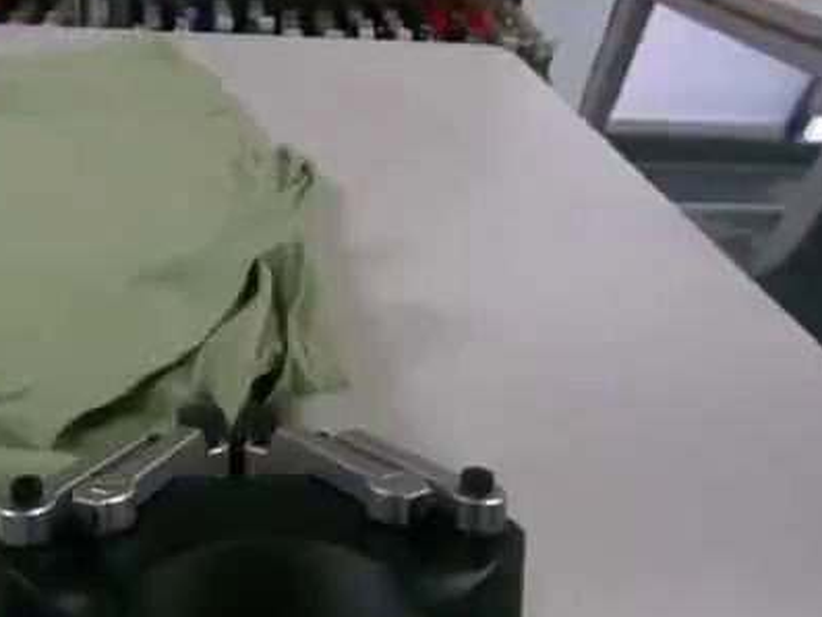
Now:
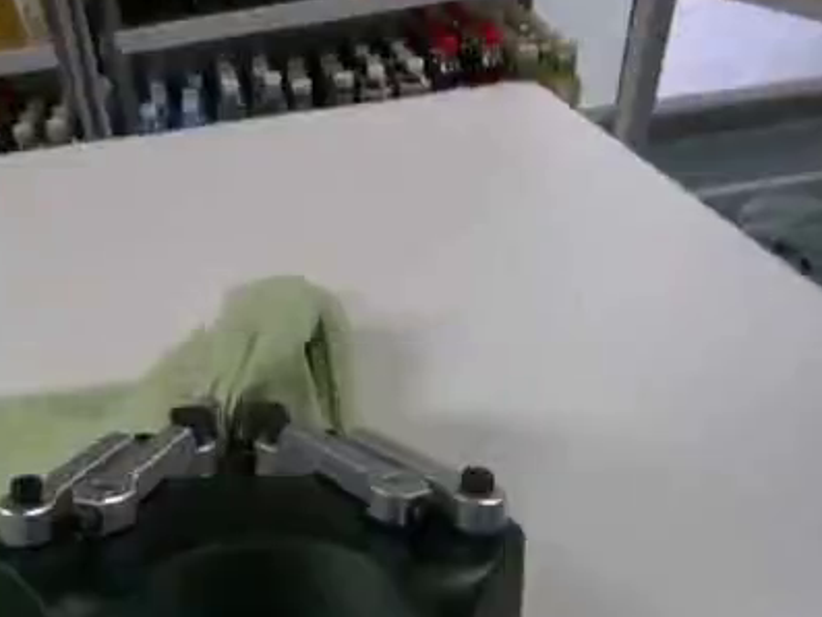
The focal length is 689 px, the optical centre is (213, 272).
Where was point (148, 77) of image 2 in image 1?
[143, 1]
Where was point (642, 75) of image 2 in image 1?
[607, 82]
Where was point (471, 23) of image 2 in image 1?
[462, 8]
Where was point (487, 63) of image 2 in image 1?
hidden
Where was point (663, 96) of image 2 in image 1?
[617, 117]
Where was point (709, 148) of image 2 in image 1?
[655, 173]
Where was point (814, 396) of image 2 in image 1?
[671, 300]
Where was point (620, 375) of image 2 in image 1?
[527, 266]
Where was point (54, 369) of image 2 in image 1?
[47, 196]
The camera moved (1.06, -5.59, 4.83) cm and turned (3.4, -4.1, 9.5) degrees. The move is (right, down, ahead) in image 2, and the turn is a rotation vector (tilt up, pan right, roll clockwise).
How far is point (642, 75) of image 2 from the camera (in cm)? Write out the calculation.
In image 1: (607, 82)
Lens distortion: small
Without the rotation = (607, 82) rotated by (-3.4, 4.1, -9.5) degrees = (632, 50)
Parallax in y = 50 - 75 = -25 px
Pixels from centre = 50 - 272 = -222 px
Depth = (focal length * move down - pixels from centre * move ahead) / parallax = (689 * (-5.59) - (-222) * 4.83) / (-25) = (-3851.51 - (-1072.26)) / (-25) = -2779.25 / (-25) = 111.2 cm
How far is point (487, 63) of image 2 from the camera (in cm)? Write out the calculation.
In image 1: hidden, so can't triangulate
Depth by eye ≈ 129.1 cm
